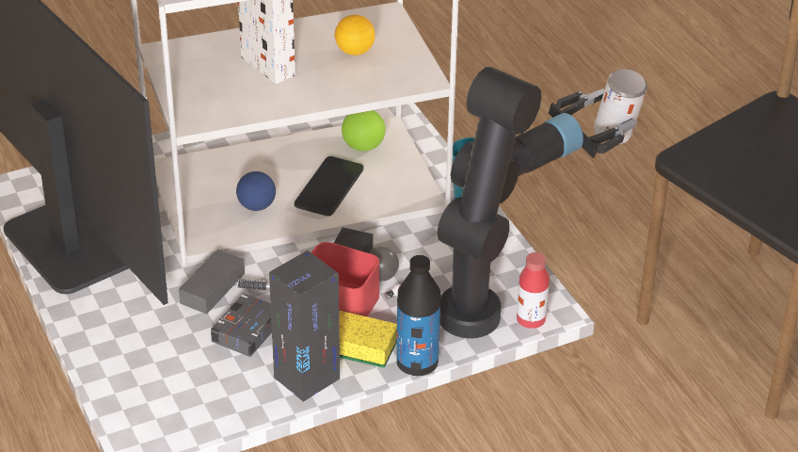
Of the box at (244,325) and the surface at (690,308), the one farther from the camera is the surface at (690,308).
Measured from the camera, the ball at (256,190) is 2.92m away.
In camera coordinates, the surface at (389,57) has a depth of 2.89m.
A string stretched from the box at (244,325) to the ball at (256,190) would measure 0.29m.
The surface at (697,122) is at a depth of 4.57m.
